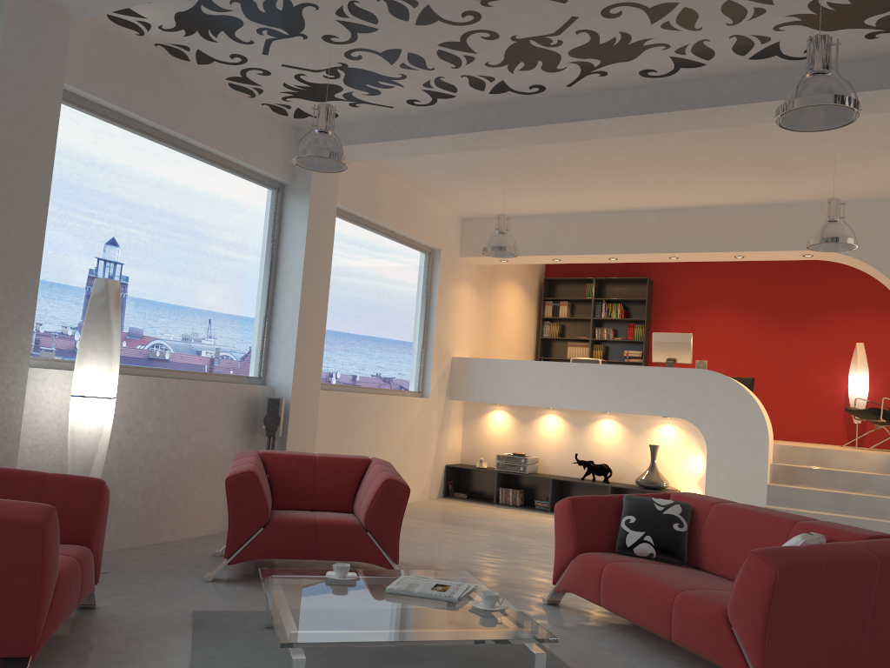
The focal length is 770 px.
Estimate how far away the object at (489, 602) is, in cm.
343.6
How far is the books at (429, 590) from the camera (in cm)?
365.2
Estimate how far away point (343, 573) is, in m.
3.735
